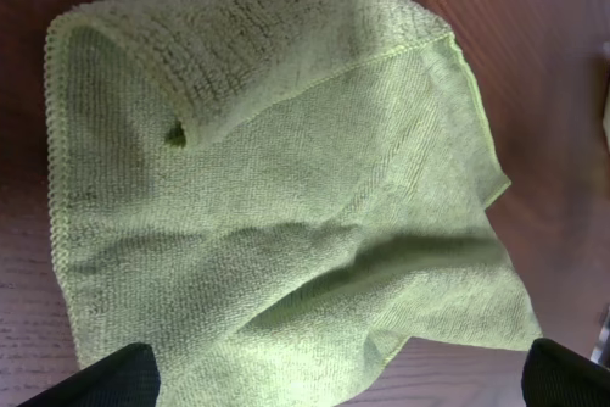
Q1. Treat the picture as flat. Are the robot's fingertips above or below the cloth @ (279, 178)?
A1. below

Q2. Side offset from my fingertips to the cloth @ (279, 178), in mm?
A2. 23 left

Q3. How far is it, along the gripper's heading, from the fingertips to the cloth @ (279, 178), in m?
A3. 0.094

